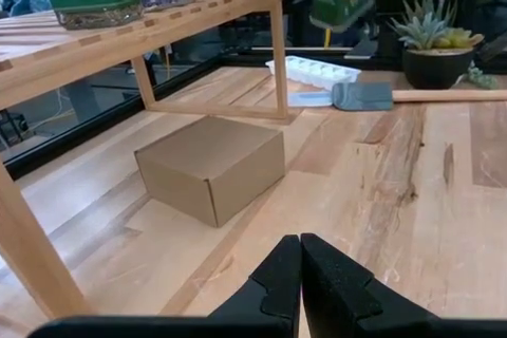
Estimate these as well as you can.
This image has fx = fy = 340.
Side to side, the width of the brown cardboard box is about 15 centimeters.
